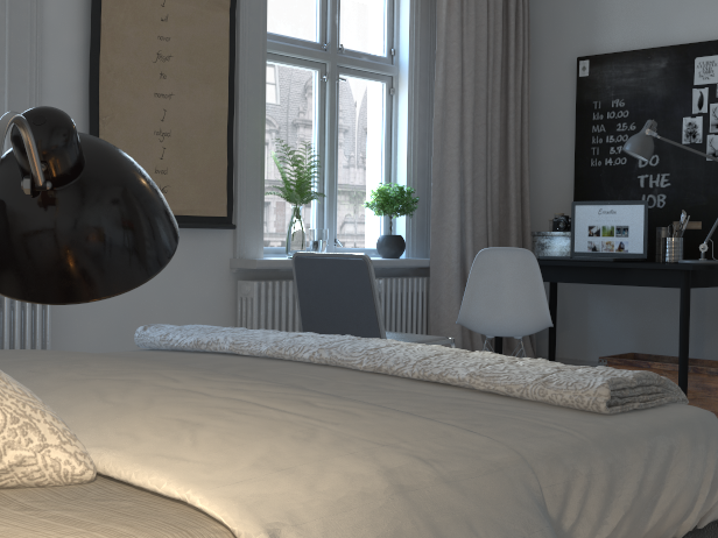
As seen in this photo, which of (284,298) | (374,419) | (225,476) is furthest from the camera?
(284,298)

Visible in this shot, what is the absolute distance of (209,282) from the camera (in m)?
4.67

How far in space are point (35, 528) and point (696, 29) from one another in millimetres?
5062

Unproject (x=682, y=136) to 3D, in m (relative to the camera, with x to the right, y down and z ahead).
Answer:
(1.70, -0.70, 5.45)

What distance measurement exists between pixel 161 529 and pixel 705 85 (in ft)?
15.9

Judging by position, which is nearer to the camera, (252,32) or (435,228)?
(252,32)

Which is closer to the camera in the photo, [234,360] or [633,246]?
[234,360]

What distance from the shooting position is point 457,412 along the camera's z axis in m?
1.83

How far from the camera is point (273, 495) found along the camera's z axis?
124 cm

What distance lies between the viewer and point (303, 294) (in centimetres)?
409

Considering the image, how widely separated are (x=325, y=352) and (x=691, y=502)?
33.1 inches

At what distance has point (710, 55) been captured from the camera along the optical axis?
17.5 ft

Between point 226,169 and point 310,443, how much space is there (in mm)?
3358

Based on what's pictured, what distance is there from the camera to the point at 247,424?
1.48m

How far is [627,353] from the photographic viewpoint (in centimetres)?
535

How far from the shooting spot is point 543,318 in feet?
15.8

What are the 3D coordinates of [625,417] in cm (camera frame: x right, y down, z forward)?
(48, 27, 188)

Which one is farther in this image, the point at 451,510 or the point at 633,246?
the point at 633,246

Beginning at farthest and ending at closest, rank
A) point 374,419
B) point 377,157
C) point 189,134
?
point 377,157 > point 189,134 > point 374,419

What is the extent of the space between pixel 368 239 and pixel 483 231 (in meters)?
0.64

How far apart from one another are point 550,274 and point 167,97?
2108 millimetres

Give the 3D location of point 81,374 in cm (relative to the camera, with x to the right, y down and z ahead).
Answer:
(-47, 18, 174)

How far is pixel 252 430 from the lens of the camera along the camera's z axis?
1.46 metres
